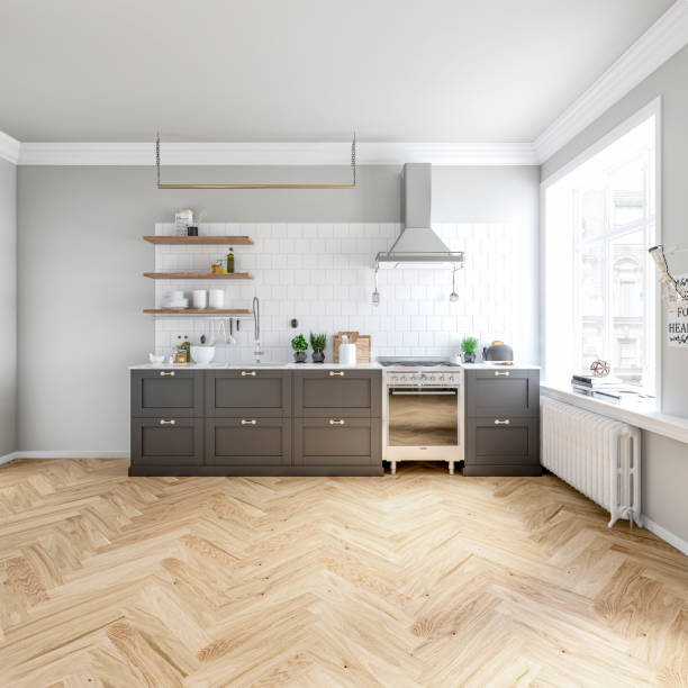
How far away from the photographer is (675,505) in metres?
2.65

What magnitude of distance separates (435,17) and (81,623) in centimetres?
357

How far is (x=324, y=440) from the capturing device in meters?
3.96

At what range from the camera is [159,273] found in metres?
4.21

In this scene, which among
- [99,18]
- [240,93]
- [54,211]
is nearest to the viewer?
[99,18]

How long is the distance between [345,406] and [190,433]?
54.7 inches

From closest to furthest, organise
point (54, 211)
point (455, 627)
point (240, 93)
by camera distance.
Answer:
1. point (455, 627)
2. point (240, 93)
3. point (54, 211)

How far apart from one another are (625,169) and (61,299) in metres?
5.21

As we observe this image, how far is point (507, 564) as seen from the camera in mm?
2424

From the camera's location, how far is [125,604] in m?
2.06

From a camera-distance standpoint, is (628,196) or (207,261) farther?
(207,261)

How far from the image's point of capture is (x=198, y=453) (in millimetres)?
3969

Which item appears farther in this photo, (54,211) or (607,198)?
(54,211)

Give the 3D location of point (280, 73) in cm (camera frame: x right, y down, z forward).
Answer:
(-45, -191, 319)

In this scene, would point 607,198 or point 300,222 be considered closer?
point 607,198

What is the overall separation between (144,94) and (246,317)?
2.04 metres

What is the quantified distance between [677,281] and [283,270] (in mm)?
3191

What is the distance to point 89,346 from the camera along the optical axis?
14.8ft

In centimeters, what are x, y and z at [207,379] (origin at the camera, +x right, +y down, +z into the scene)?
(-120, 31, 396)

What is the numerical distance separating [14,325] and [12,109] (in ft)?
6.47

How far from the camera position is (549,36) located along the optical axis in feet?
9.18

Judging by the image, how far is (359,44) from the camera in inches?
113

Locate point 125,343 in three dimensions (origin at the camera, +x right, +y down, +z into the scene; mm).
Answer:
(-2183, -6, 4500)
